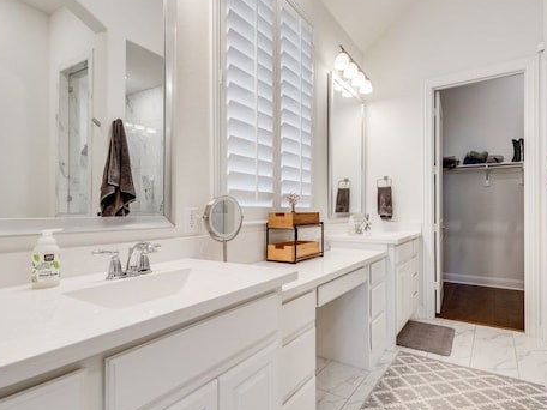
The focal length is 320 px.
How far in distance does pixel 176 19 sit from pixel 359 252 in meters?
1.76

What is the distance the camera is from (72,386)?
0.61m

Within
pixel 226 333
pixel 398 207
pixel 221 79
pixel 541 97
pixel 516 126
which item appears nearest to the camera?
pixel 226 333

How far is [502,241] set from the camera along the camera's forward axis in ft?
12.5

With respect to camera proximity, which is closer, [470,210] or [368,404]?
[368,404]

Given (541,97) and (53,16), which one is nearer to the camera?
(53,16)

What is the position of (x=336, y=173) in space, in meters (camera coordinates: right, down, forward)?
(0.56, -0.28, 2.71)

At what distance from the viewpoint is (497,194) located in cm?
384

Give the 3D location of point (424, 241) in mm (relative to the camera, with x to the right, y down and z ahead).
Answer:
(1474, 356, 2918)

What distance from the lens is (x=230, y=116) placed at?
169 cm

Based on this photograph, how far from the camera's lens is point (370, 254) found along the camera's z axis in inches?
81.8

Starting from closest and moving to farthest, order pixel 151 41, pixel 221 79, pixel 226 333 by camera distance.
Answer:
pixel 226 333 → pixel 151 41 → pixel 221 79

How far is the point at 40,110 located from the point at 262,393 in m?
1.11

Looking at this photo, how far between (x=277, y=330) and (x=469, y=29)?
10.4 feet

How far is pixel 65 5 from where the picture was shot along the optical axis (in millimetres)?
1120

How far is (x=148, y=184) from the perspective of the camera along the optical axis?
53.9 inches

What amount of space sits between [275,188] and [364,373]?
133cm

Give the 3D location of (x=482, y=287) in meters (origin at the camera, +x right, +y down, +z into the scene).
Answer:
(2.82, 1.10, 3.93)

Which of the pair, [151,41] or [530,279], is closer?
[151,41]

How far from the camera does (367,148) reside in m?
3.26

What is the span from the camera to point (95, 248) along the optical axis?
1.18 meters

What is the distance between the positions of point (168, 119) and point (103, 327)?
3.21ft

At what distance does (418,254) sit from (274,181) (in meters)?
1.74
